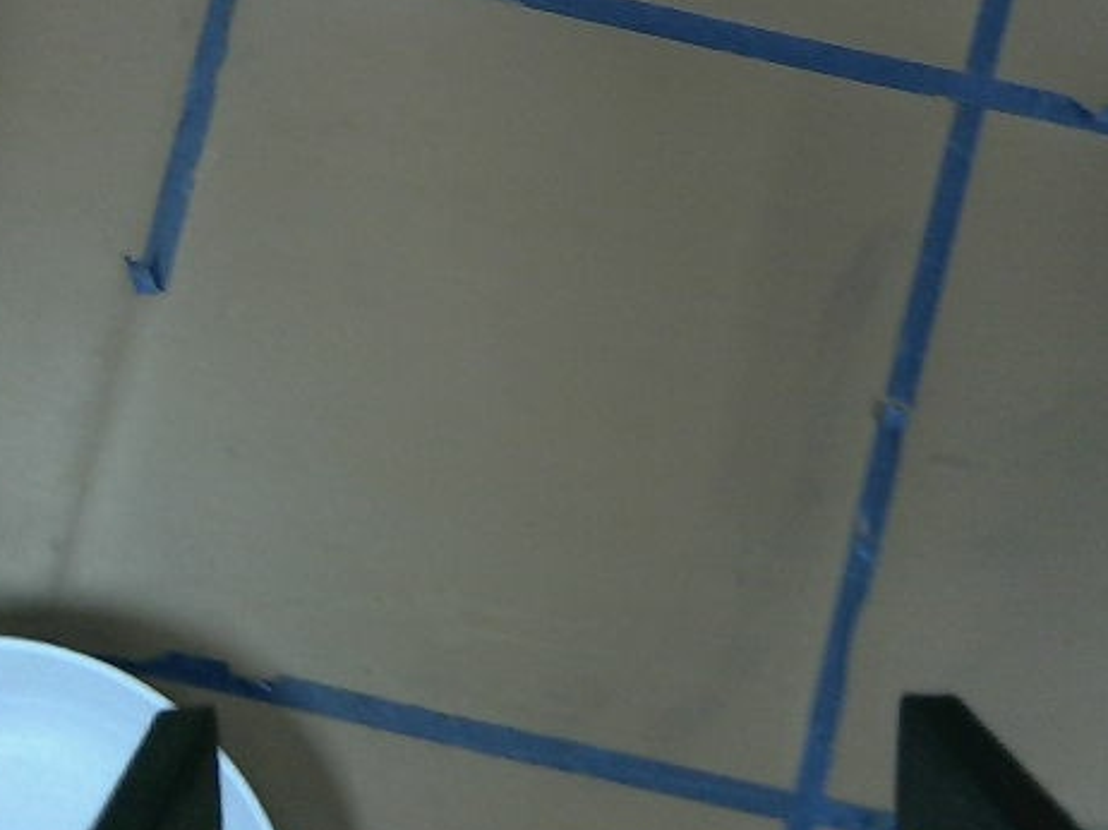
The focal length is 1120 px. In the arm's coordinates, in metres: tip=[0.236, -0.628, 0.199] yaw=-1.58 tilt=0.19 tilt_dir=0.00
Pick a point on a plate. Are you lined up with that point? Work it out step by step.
Plate: pixel (13, 732)
Spot straight below the gripper: (509, 549)
Offset right in the picture: about -0.160 m
Offset up in the picture: about -0.055 m
Picture right, in the arm's axes = (cos(yaw), sin(yaw)) = (cos(-1.58), sin(-1.58)) = (-0.009, -1.000)
Picture up, in the arm's axes = (-sin(yaw), cos(yaw)) = (1.000, -0.009)
Move = offset right * picture right + offset up * picture up = -0.160 * (-0.009, -1.000) + (-0.055) * (1.000, -0.009) = (-0.054, 0.160) m
Goal = tip + move = (0.236, -0.628) + (-0.054, 0.160) = (0.182, -0.468) m
Length of the move = sqrt((-0.054)^2 + 0.160^2) = 0.169 m
Lined up (within 0.02 m)? 0.169 >= 0.02, so no
